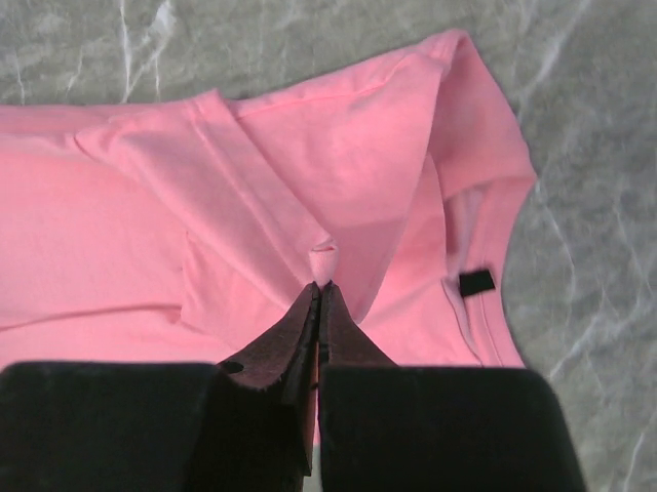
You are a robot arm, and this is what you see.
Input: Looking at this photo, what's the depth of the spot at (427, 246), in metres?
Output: Roughly 0.244 metres from the viewpoint.
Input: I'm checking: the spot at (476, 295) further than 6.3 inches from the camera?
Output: yes
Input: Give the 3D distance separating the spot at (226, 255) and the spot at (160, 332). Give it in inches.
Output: Somewhere around 3.9 inches.
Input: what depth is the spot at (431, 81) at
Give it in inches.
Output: That's 8.4 inches.
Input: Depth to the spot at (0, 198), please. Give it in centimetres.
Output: It's about 28.7 centimetres away.
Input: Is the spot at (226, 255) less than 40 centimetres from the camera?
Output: yes
